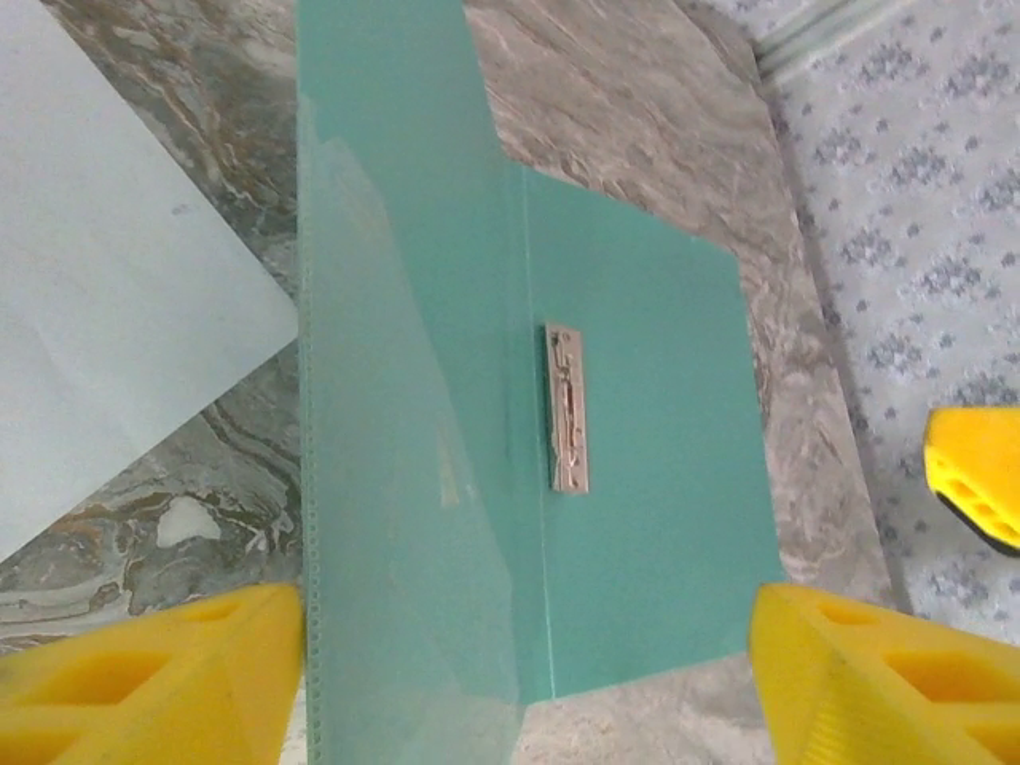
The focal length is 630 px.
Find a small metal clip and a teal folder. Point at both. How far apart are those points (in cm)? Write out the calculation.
Small metal clip: pixel (568, 437), depth ~ 34.9 cm
Teal folder: pixel (628, 566), depth ~ 36.4 cm
Offset across the image ~ 8.5 cm
Depth offset = 36.4 - 34.9 = 1.5 cm
Straight-line distance = sqrt(offset across the image**2 + depth offset**2) = sqrt(8.5**2 + 1.5**2) = 8.6 cm
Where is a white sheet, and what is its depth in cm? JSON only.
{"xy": [139, 309], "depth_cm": 23.7}
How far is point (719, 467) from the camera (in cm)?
44.4
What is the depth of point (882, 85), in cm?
63.2
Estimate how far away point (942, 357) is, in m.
0.599
